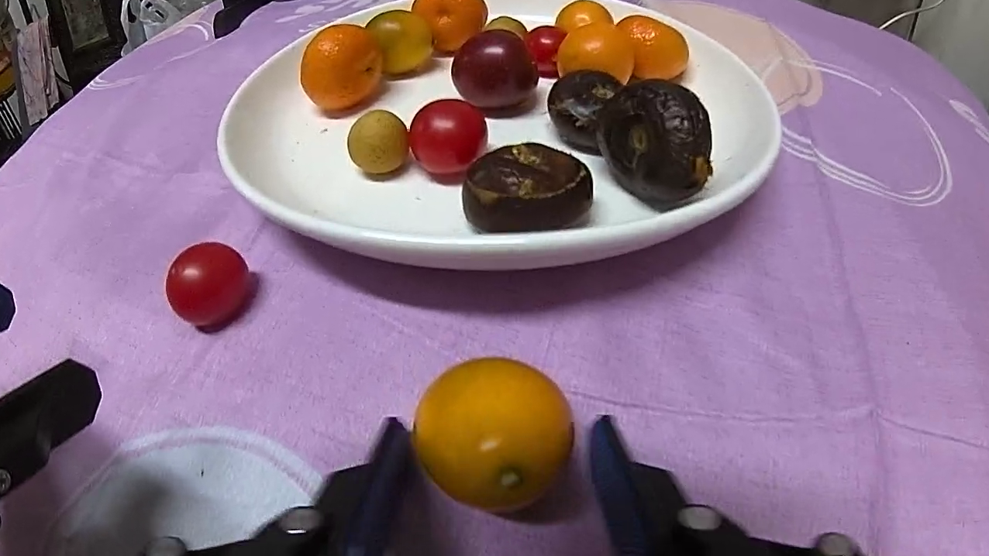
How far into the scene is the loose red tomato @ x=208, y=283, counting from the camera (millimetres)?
138
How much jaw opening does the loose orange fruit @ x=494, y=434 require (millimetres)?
35
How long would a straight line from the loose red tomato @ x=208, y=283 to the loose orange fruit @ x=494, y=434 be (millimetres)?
111
